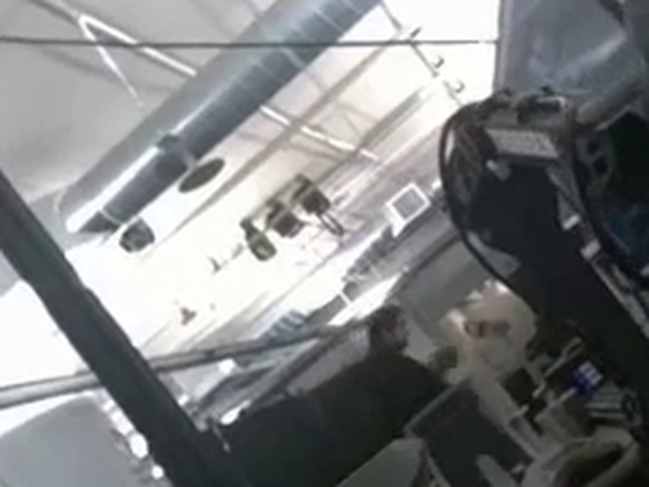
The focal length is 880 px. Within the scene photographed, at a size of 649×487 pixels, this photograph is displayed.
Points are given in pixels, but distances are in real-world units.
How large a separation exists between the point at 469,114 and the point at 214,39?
3.583 meters

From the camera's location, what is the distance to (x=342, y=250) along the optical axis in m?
4.961

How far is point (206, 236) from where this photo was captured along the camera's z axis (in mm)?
5017

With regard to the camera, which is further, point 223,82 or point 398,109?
point 398,109

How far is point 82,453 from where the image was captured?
4268 millimetres

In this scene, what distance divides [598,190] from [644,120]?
6.3cm

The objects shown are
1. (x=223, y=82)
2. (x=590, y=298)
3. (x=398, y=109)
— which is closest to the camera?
(x=590, y=298)

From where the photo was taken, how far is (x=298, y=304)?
16.304 ft

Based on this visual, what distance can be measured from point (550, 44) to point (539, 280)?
677 mm

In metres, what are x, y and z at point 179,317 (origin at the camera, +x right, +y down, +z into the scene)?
(-0.758, 0.413, 4.972)

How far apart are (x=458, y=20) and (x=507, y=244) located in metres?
3.941

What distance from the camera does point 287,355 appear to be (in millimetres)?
4961

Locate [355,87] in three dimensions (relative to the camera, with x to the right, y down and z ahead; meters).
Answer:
(0.195, -0.852, 4.995)

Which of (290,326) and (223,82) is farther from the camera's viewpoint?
(290,326)

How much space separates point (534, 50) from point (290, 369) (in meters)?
3.782

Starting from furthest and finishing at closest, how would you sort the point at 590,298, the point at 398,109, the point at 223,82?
the point at 398,109, the point at 223,82, the point at 590,298

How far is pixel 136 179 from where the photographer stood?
4016 millimetres

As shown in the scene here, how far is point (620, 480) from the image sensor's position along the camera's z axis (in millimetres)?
1047

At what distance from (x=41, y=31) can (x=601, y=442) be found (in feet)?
9.363

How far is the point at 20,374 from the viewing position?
4.138m

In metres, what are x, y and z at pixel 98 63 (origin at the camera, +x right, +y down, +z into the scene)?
(-0.864, -0.701, 3.757)

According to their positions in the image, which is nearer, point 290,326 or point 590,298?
point 590,298

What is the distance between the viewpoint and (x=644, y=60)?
0.382 meters
